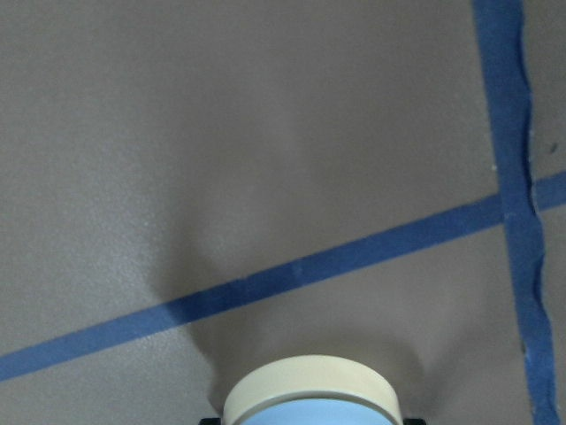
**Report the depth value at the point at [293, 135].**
Approx. 11.1 centimeters

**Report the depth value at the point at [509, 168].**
Approx. 11.9 centimeters

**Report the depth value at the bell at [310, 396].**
Approx. 12.9 centimeters

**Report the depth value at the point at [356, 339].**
Approx. 14.7 centimeters

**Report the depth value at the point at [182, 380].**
Approx. 15.7 centimeters

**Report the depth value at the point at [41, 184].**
Approx. 11.8 centimeters

